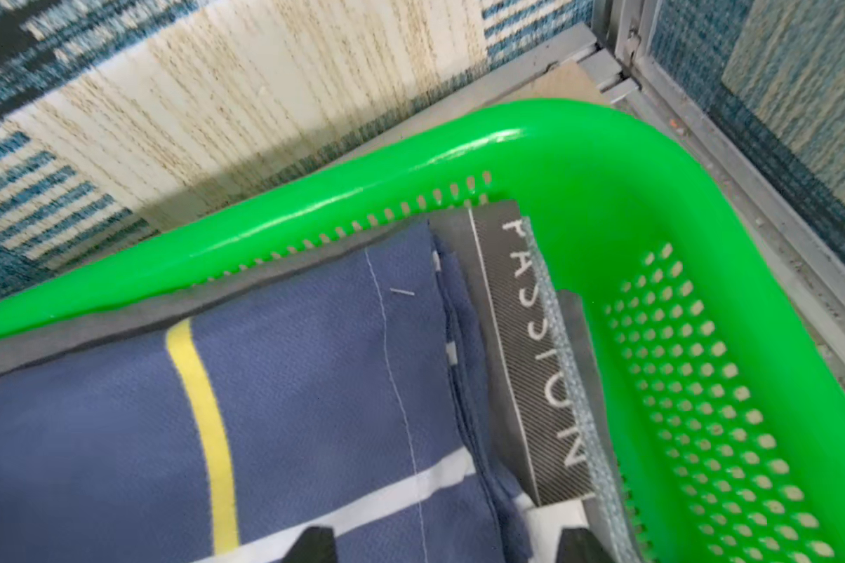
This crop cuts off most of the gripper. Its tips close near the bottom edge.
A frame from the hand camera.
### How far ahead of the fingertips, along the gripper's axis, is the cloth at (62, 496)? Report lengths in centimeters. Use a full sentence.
Measured along the approach axis, the fingertips are short of the cloth at (62, 496) by 5.9 cm.

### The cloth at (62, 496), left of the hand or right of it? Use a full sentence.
For alignment with the cloth at (62, 496), the direction of travel is left.

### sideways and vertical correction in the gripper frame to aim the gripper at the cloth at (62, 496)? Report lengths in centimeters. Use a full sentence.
In gripper coordinates, pointing the fingers straight at the cloth at (62, 496) calls for a shift of 14.0 cm to the left and 5.2 cm down.

